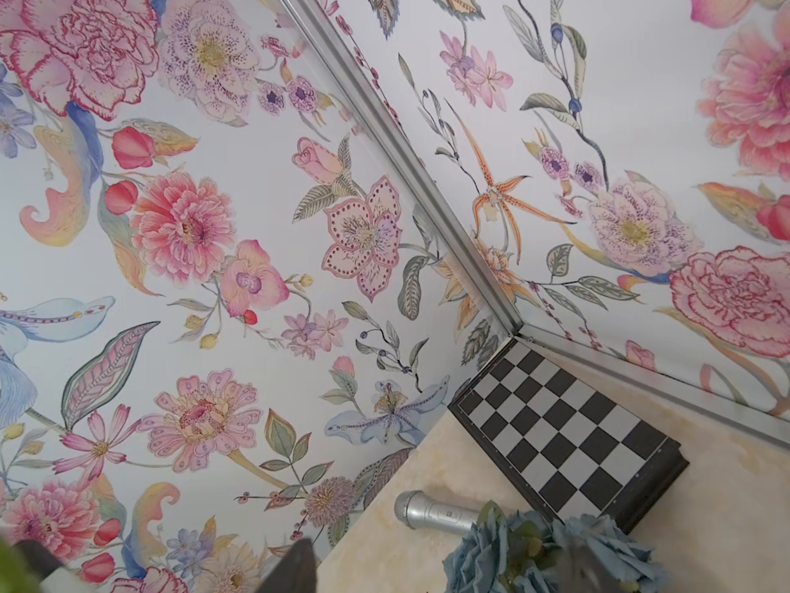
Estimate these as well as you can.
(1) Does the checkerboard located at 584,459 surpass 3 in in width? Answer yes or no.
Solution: yes
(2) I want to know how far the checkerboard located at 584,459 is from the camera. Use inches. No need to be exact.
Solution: 20 in
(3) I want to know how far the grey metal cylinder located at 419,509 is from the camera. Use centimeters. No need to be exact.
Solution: 60 cm
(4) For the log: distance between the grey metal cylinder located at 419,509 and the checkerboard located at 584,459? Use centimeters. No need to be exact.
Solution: 24 cm
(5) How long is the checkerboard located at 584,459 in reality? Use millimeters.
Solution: 316 mm
